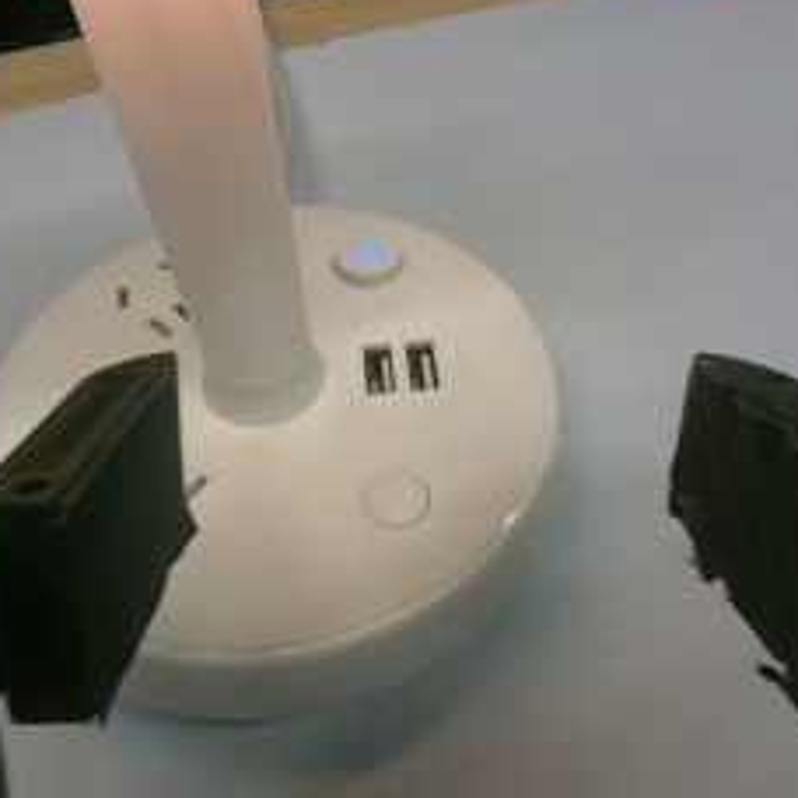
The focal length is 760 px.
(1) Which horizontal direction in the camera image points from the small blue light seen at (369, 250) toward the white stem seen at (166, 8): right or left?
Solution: left
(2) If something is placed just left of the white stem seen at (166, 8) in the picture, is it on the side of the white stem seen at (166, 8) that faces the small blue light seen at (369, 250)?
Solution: no
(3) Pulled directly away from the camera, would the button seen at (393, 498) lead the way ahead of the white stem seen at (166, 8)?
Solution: yes
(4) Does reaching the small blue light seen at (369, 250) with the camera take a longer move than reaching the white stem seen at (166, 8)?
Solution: yes
